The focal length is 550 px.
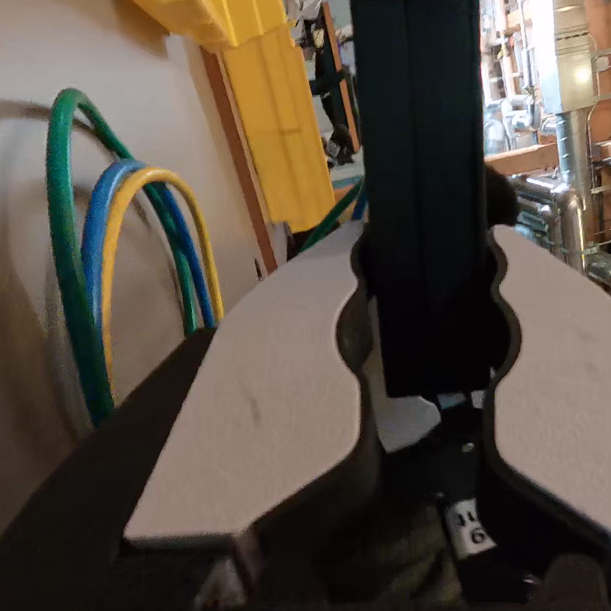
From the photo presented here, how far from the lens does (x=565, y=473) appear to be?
6.5cm

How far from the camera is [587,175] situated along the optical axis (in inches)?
146.72

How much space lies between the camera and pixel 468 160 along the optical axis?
104 millimetres

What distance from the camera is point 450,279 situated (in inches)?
4.42

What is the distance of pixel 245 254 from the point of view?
2.027 feet

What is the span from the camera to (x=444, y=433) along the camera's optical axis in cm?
23.6

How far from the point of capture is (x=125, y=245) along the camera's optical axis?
0.275 metres

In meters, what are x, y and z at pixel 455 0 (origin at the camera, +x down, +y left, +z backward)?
(-0.056, -0.028, -0.094)

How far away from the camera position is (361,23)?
0.325ft

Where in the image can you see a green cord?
(61,245)

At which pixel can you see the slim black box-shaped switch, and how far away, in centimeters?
[419,160], 10.5 centimeters

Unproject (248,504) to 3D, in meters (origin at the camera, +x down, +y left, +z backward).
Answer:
(0.023, 0.006, -0.070)
